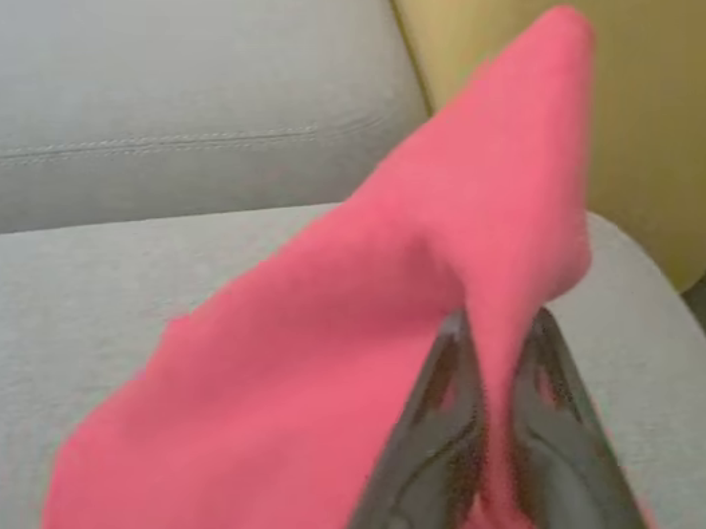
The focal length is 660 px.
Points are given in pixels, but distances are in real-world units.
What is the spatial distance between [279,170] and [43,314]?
21.4 centimetres

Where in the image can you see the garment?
[328,434]

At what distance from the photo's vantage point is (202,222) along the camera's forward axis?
0.41 meters

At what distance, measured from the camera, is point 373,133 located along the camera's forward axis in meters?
0.53

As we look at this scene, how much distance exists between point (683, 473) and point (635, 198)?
0.997ft

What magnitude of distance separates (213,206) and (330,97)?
12.2 cm

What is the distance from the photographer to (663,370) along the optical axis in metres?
0.33

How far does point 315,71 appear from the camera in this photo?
536mm

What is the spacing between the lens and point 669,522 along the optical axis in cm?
27.1

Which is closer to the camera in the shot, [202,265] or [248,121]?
[202,265]

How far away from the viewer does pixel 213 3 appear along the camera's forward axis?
575 millimetres

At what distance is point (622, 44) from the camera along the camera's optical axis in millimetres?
423

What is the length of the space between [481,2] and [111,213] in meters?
0.30

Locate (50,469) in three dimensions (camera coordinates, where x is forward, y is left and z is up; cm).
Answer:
(28.5, 11.7, -8.1)

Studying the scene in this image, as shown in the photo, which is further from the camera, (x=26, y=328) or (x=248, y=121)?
(x=248, y=121)

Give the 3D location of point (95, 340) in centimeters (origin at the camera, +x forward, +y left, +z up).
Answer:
(33.4, 11.7, -3.6)

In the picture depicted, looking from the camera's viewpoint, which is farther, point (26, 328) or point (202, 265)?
point (202, 265)

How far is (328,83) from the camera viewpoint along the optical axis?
533 mm
